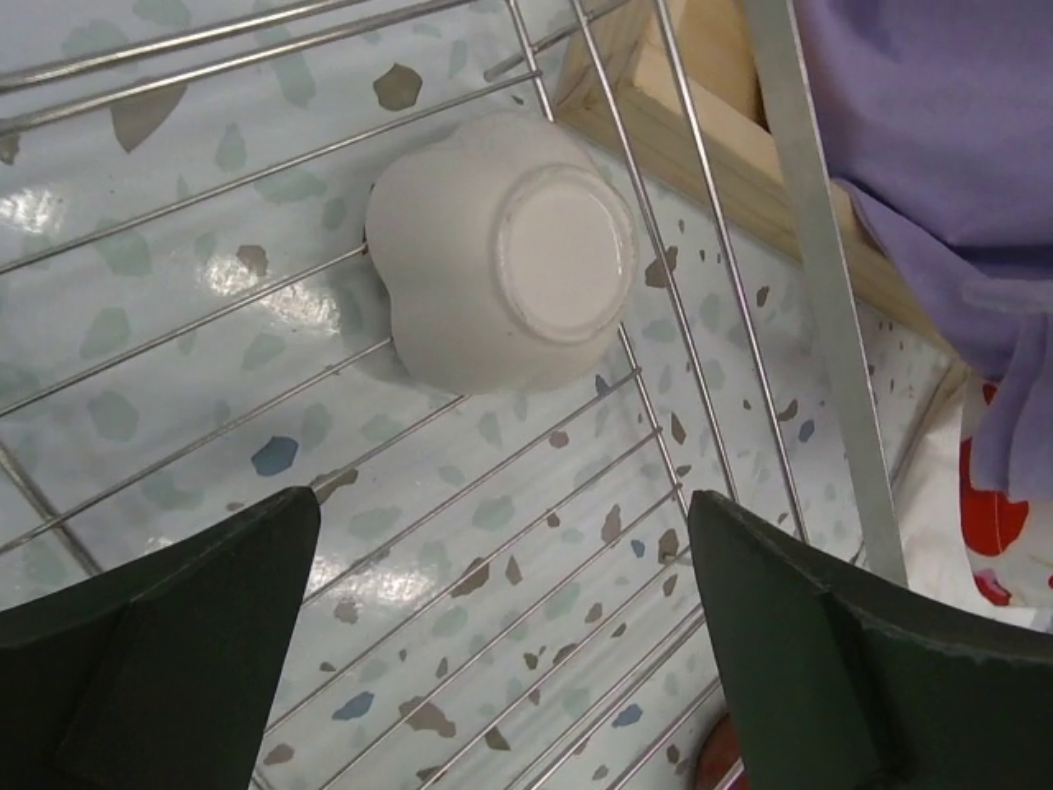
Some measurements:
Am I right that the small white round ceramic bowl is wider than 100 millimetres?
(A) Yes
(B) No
(B)

